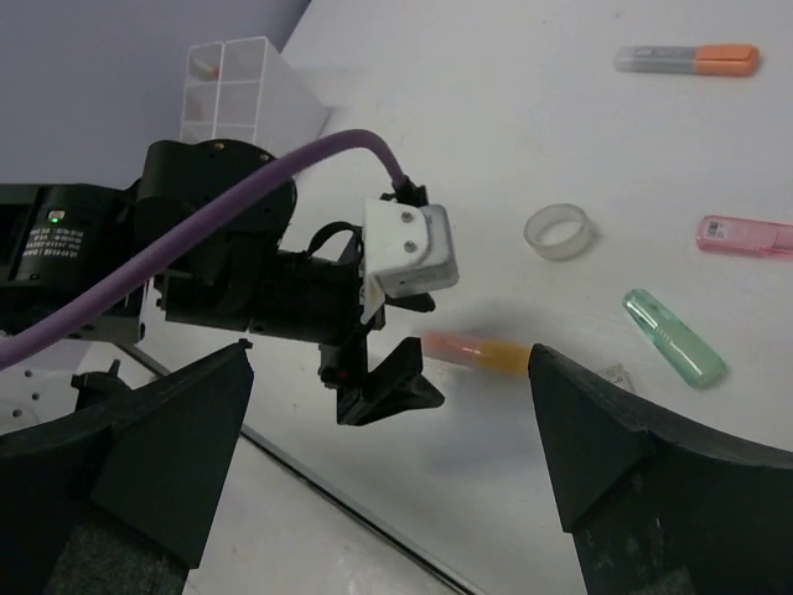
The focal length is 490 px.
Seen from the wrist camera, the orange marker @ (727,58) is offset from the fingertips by 0.274 m to the right.
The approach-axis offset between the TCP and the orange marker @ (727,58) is 0.333 m.
